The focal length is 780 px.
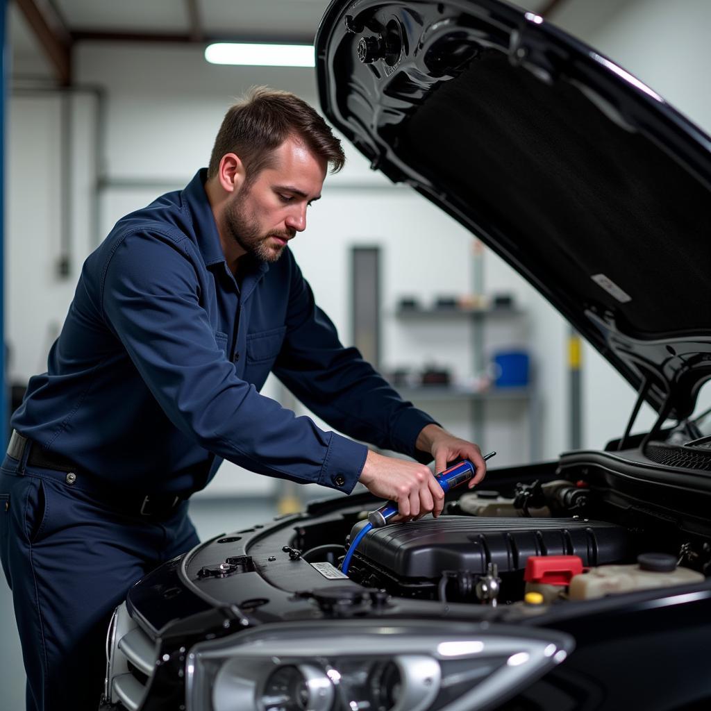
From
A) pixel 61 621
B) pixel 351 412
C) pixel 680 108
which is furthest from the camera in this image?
pixel 680 108

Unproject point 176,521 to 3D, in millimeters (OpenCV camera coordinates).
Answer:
(-395, 366, 1735)

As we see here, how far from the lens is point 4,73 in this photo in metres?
4.22

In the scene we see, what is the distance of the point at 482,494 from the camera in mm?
1812

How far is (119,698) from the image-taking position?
1.15 m

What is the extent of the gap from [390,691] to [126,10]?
6.17m

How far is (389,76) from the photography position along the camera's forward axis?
1.52 m

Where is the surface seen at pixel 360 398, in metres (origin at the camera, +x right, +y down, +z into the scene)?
(0.01, 0.10, 1.88)

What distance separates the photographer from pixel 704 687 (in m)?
0.92

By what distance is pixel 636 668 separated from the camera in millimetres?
903

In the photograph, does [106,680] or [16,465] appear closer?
[106,680]

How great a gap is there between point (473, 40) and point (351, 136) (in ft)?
2.05

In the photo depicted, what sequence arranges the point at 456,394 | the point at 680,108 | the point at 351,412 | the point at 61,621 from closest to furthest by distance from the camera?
the point at 61,621, the point at 351,412, the point at 680,108, the point at 456,394

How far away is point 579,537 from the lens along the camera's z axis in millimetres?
1308

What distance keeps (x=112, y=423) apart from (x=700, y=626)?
110 cm

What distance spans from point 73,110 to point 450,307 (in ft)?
11.6

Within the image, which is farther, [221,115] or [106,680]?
[221,115]

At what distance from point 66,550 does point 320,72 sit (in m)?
1.10

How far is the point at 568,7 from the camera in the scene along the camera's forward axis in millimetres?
5531

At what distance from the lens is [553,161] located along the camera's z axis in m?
1.48

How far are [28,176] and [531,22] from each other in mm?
6238

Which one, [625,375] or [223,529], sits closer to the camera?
[625,375]

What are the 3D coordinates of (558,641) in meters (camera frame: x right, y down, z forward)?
(0.23, 0.32, 0.88)
